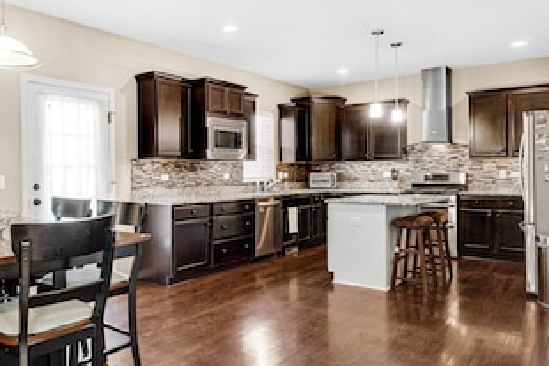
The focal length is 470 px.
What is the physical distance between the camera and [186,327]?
3550mm

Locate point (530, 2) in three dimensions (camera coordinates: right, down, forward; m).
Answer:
(2.28, -1.66, 4.70)

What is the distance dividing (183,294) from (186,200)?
3.63 ft

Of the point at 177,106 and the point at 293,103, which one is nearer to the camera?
the point at 177,106

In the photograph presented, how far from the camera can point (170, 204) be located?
4853 mm

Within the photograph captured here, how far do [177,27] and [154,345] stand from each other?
3.21 m

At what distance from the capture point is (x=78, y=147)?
4540 millimetres

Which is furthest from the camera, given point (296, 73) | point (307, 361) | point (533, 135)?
point (296, 73)

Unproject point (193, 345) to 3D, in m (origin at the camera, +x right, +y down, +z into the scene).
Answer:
(-0.57, 1.10, 3.19)

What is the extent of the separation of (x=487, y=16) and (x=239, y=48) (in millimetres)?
2649

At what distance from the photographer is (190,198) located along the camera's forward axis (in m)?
5.54

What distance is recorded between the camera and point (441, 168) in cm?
758

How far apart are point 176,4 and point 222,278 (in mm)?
2897

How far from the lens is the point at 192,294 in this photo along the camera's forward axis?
4.54 metres

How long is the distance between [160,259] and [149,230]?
41 centimetres

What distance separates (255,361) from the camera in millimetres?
2981

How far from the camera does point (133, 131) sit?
16.9 feet

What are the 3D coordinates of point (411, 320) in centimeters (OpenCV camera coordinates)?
(102, 106, 391)

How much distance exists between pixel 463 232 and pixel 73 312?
583 cm

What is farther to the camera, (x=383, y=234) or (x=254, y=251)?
(x=254, y=251)

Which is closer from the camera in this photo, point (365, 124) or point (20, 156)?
point (20, 156)

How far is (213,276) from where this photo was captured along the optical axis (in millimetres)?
5322

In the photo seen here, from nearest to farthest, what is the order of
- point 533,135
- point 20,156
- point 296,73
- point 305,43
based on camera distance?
point 20,156 → point 533,135 → point 305,43 → point 296,73
